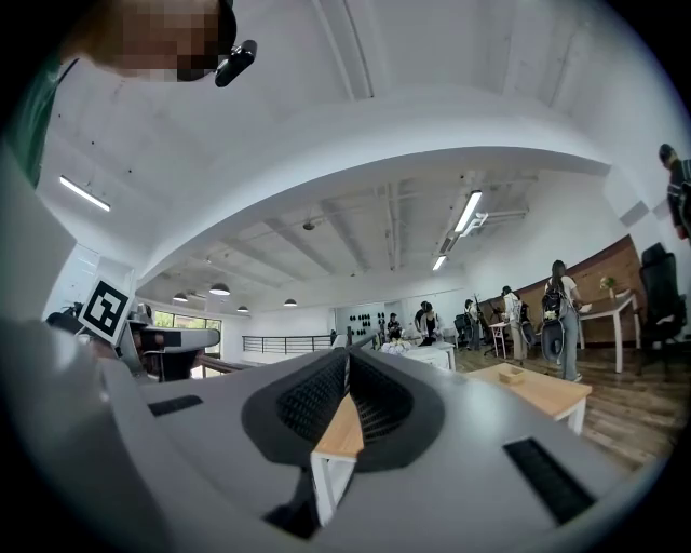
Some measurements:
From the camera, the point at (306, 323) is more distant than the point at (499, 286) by 8.4 feet.
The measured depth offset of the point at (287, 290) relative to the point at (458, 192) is 13.5 feet.
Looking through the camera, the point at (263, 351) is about 20.4 feet away.
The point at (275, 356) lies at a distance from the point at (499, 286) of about 27.8 feet.
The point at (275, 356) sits 20.0 feet from the camera.
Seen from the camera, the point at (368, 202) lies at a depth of 10.7 feet.
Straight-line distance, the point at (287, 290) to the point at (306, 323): 5.6 feet.
